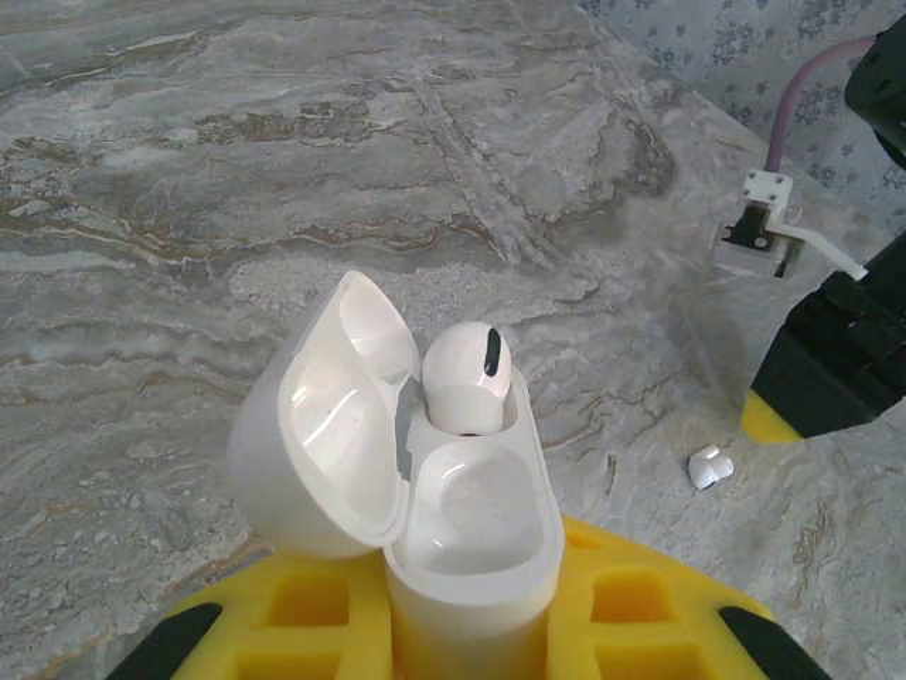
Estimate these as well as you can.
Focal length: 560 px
To guide a person at the camera from the lid @ x=319, y=485 to the earbud @ x=467, y=371, do I say go right or left?
=> Right
For someone standing behind the camera and facing the same way, is the lid @ x=319, y=485 to their right or left of the earbud @ x=467, y=371?
=> Left
Measuring in pixels up from the bottom edge of the photo, is the earbud @ x=467, y=371 at a lesser height than the lid @ x=319, y=485?
=> No
